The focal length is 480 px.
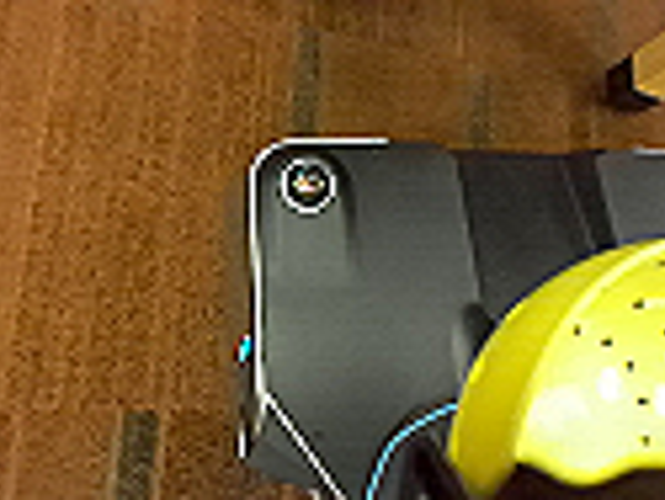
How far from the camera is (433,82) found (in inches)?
34.32

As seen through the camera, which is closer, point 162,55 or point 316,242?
point 316,242

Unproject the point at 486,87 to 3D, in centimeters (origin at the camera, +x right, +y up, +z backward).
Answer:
(29.3, 30.8, -89.7)

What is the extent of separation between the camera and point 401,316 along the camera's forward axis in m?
0.464

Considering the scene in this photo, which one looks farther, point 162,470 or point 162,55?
point 162,55

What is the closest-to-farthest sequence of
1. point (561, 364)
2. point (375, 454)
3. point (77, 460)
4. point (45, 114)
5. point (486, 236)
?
point (561, 364) < point (375, 454) < point (486, 236) < point (77, 460) < point (45, 114)

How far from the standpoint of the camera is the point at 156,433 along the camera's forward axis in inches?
27.12

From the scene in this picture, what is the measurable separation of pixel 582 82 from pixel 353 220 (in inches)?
29.41

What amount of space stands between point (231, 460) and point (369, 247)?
1.375ft

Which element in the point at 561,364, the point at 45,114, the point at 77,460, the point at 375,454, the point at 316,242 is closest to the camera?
the point at 561,364

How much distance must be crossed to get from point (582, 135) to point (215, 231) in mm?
731

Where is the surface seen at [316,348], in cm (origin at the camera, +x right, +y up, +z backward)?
(-1.4, -9.0, -44.2)

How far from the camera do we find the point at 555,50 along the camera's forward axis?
0.947 metres

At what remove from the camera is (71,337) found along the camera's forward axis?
27.04 inches

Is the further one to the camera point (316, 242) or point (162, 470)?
point (162, 470)

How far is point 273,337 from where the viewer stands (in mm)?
438

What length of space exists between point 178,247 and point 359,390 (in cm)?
40.8

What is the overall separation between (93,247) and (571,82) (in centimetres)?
91.9

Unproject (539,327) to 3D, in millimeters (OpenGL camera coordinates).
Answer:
(66, -25, -149)

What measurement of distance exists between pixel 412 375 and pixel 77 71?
0.657 m

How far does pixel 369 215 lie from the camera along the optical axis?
0.487 meters

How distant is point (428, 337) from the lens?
1.515ft

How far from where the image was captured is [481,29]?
35.91 inches
